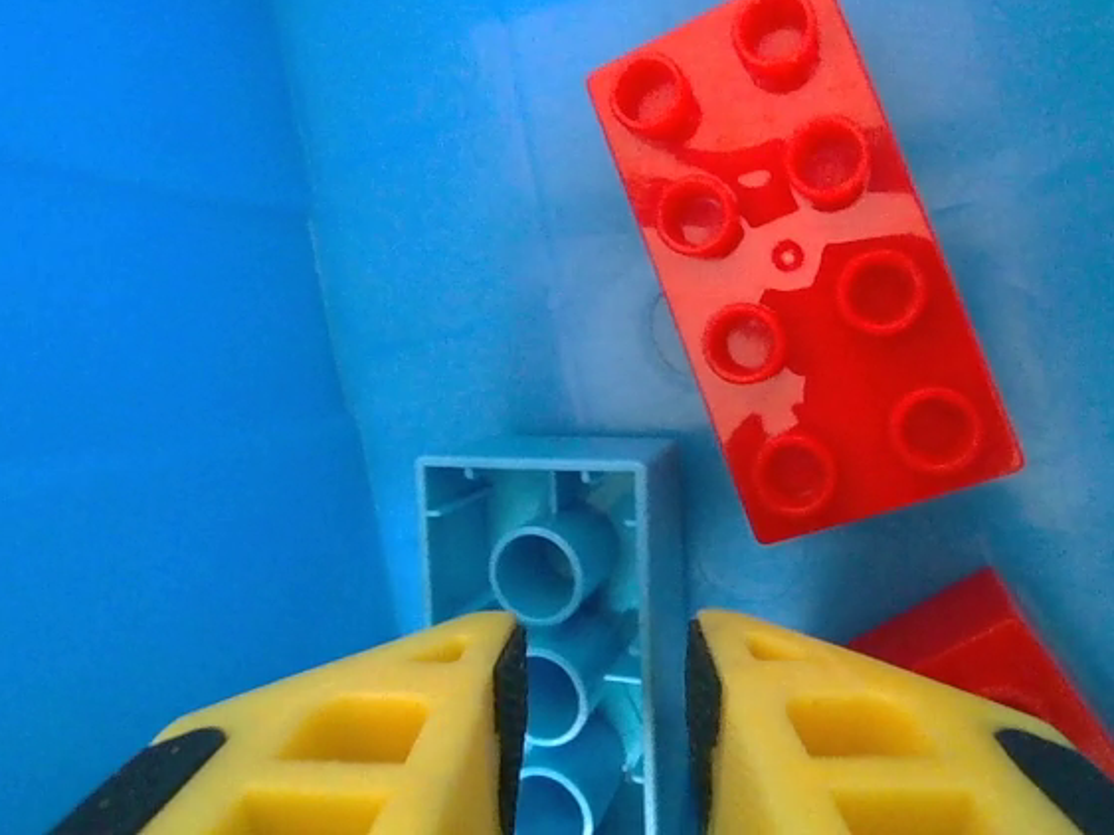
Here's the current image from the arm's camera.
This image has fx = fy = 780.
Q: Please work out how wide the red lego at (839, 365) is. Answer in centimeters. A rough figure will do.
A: 3
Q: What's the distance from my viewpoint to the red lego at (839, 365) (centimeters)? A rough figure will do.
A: 9
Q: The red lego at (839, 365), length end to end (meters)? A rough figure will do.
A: 0.06
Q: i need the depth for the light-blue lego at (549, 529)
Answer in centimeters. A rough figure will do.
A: 11
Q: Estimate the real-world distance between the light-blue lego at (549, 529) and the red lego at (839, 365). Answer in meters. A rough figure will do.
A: 0.04
